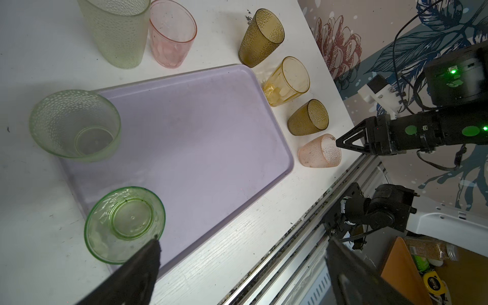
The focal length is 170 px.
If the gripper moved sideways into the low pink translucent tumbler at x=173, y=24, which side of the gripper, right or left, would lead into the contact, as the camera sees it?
left

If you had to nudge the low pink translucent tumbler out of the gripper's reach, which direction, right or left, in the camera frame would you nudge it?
left

